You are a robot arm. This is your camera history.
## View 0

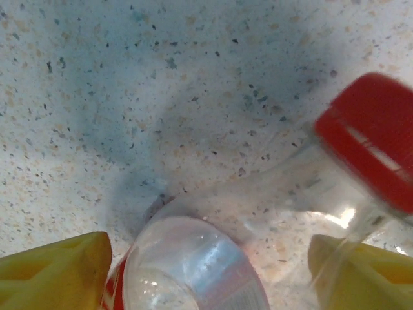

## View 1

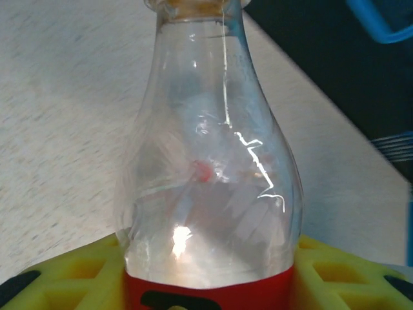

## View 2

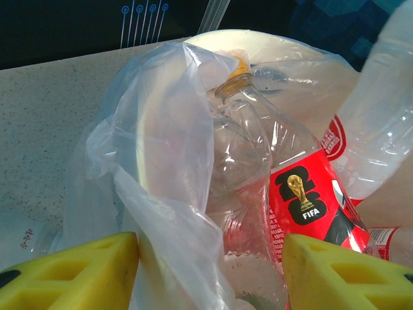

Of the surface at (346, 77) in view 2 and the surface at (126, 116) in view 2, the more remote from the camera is the surface at (346, 77) in view 2.
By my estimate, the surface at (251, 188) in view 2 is 0.164 m from the camera.
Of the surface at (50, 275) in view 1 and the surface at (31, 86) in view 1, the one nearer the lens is the surface at (50, 275) in view 1.
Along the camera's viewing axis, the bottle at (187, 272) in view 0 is 0.106 m out.
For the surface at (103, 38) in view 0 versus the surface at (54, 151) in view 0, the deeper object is the surface at (54, 151) in view 0.
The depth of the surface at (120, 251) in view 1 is 0.074 m.
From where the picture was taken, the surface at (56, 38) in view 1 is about 0.284 m away.
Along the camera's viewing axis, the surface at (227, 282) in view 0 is 0.106 m out.
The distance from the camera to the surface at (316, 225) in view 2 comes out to 0.147 m.
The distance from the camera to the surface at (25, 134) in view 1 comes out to 0.255 m.
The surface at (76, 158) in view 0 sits 0.117 m from the camera.
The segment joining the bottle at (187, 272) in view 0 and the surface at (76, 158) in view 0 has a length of 0.072 m.
